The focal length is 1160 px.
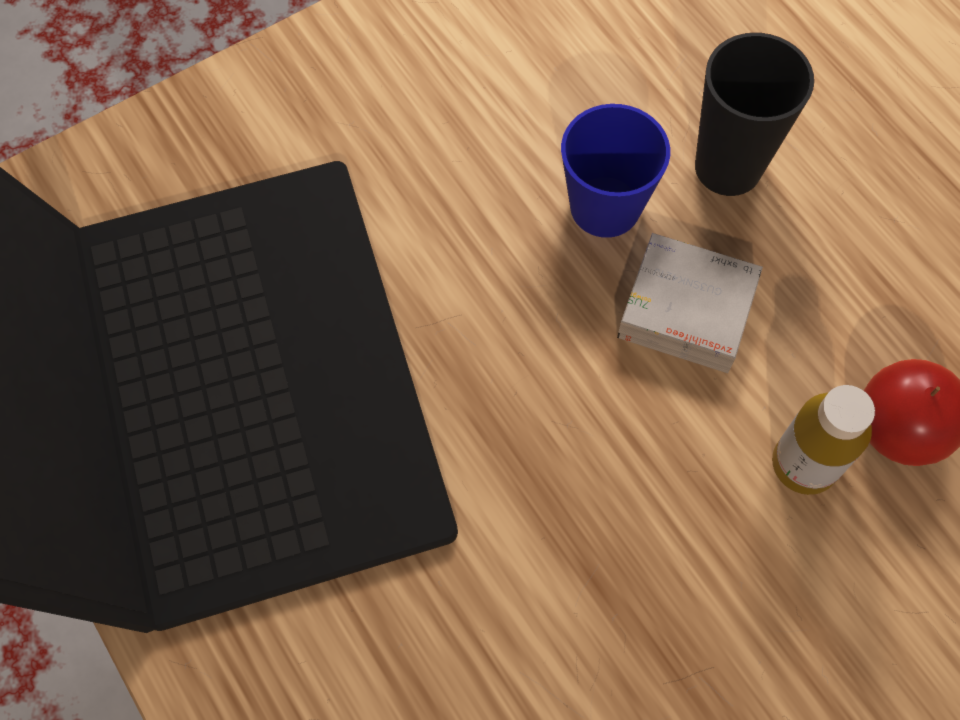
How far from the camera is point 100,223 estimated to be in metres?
0.844

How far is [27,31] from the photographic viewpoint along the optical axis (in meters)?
1.819

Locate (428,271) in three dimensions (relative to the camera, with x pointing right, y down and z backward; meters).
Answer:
(-0.037, -0.064, -0.840)

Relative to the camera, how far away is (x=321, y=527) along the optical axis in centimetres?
75.2

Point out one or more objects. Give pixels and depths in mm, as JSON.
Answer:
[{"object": "box", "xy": [690, 303], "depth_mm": 798}, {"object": "laptop", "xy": [203, 405], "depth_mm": 786}]

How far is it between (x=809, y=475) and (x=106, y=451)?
0.453 meters

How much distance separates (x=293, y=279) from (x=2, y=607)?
87.4cm

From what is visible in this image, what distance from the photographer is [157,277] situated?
0.825 m

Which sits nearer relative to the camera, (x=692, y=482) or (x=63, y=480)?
(x=63, y=480)

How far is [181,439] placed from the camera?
777mm

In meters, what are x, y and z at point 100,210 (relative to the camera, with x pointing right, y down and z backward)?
(-0.282, -0.111, -0.862)

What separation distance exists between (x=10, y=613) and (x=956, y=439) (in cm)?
118.2

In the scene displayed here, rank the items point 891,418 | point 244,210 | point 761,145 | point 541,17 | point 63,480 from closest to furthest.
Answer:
1. point 63,480
2. point 891,418
3. point 761,145
4. point 244,210
5. point 541,17

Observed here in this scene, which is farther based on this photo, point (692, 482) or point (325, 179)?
point (325, 179)

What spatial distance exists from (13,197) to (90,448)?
17.5 cm

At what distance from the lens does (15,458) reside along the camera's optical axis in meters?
0.642

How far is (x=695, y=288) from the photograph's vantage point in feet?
2.632

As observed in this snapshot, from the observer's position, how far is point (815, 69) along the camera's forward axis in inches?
35.75
